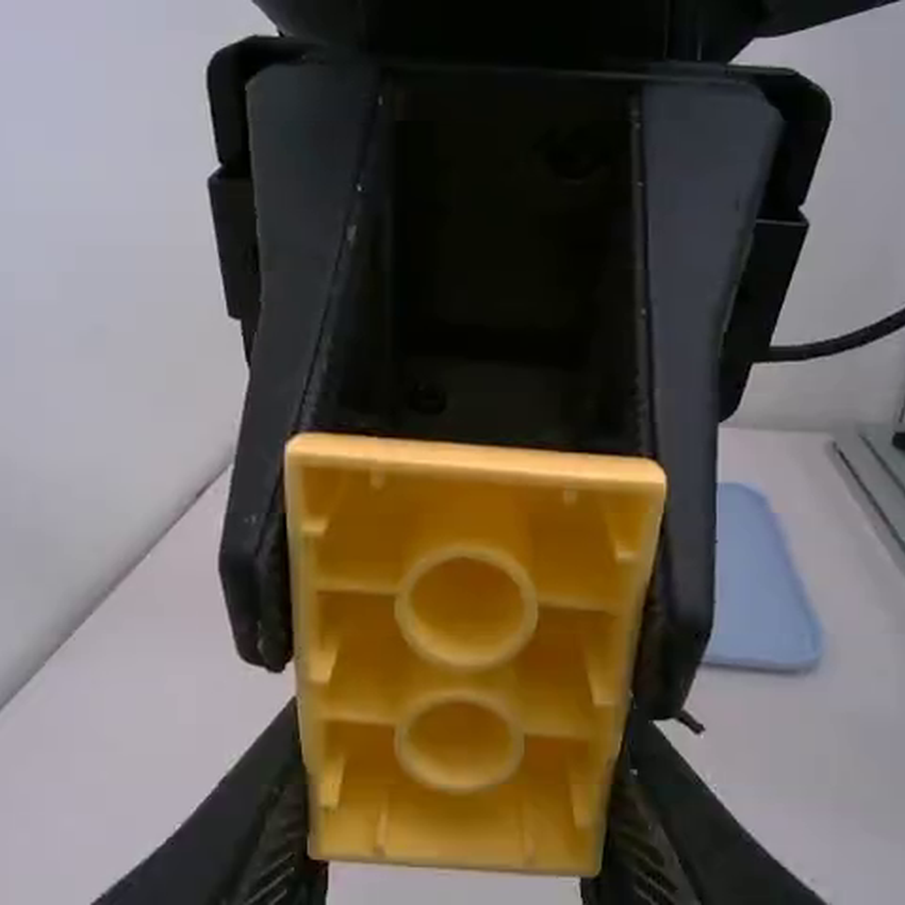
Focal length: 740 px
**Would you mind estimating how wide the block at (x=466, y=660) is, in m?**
0.033 meters

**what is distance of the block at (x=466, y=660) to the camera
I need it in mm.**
71 millimeters

